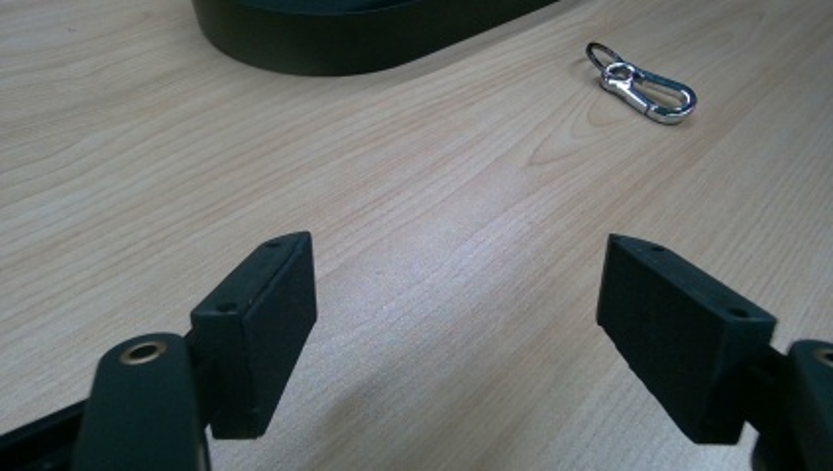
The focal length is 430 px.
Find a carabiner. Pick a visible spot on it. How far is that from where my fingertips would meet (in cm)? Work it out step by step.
Where the fingertips would meet: pixel (453, 264), depth ≈ 11.4 cm
Carabiner: pixel (623, 75), depth ≈ 21.9 cm
Forward = object depth - fingertip depth = 21.9 - 11.4 = 10.5 cm
Right of the fingertips ≈ 9.7 cm
Down from the fingertips ≈ -9.1 cm
Straight-line distance = sqrt(forward^2 + right^2 + down^2) = sqrt(10.5^2 + 9.7^2 + (-9.1)^2) = 16.9 cm
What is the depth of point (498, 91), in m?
0.22
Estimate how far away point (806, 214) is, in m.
0.17
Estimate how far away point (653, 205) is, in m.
0.17
